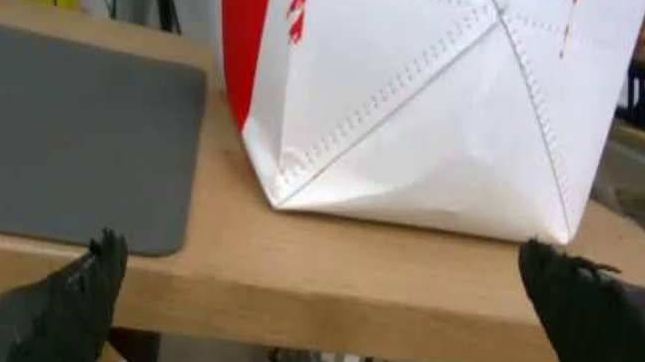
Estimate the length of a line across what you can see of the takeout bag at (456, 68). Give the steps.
Physical span ~ 23.2 cm
Opposite edges: (223, 68), (626, 68)
Span in pixels = 626 - 223 = 403 px
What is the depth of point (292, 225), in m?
0.25
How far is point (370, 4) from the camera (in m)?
0.24
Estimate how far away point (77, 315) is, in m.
0.10
